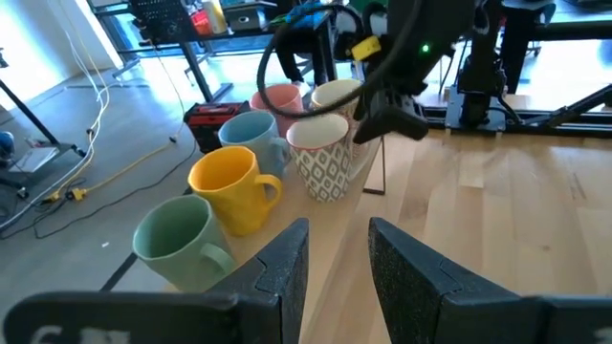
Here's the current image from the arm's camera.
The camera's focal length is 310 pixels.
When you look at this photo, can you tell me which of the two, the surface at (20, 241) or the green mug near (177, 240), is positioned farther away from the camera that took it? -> The surface at (20, 241).
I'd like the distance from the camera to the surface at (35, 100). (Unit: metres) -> 4.244 metres.
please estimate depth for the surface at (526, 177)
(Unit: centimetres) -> 60.5 centimetres.
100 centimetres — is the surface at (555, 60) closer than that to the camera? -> No.
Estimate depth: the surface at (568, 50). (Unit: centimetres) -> 260.7 centimetres.
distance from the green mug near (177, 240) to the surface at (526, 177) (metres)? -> 0.637 metres.
